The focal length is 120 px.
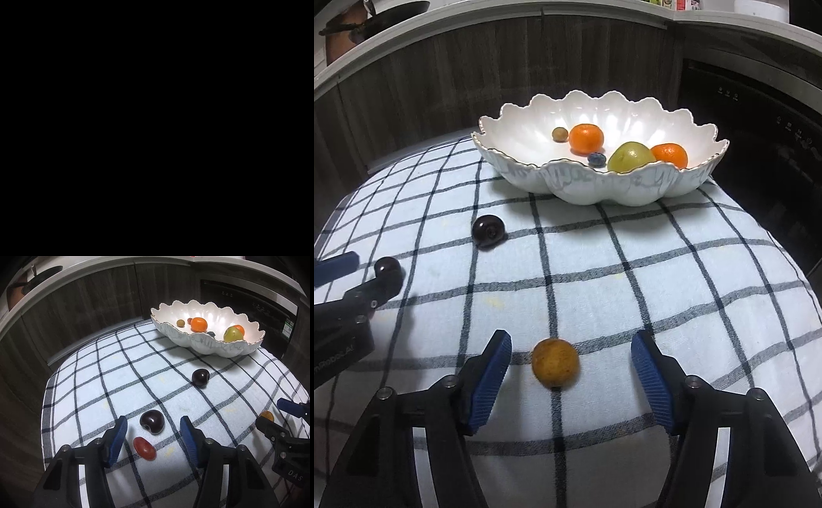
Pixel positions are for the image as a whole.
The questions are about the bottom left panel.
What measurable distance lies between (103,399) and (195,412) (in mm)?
137

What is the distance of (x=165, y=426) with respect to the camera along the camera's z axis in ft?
0.465

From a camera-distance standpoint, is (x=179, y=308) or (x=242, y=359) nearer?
(x=242, y=359)

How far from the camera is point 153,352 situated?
0.241 m

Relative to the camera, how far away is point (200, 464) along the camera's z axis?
60mm

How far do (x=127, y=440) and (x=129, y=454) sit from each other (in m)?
0.018

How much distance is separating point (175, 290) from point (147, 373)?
2.140 feet

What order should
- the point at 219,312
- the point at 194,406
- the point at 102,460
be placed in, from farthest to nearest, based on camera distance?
the point at 219,312
the point at 194,406
the point at 102,460

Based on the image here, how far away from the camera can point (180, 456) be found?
0.115 metres

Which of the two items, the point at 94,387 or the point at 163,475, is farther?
the point at 94,387

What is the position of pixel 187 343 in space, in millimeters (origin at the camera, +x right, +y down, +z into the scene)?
(58, -77, 191)

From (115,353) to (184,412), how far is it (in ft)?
0.636

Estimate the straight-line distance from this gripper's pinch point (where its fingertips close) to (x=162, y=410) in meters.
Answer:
0.028

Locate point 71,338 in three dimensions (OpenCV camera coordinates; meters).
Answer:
(-0.410, -0.245, 0.452)

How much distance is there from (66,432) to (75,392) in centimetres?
7.8

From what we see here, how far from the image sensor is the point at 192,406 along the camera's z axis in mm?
154

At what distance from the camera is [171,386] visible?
179 mm

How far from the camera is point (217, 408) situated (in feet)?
0.482

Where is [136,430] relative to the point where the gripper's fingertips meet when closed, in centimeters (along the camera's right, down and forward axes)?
(-2.1, 1.8, 1.0)

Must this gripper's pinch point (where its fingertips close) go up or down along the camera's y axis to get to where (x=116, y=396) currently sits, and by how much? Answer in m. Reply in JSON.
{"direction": "up", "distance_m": 0.022}

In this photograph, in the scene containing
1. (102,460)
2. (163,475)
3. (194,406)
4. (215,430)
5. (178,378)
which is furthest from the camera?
(178,378)

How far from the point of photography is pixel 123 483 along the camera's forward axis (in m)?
0.098

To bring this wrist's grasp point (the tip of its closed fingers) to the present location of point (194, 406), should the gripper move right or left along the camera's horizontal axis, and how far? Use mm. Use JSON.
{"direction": "right", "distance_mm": 56}

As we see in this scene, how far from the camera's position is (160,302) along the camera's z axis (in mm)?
544

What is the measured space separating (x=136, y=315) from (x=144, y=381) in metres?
0.525

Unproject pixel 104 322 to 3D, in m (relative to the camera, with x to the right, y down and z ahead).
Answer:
(-0.248, -0.325, 0.493)
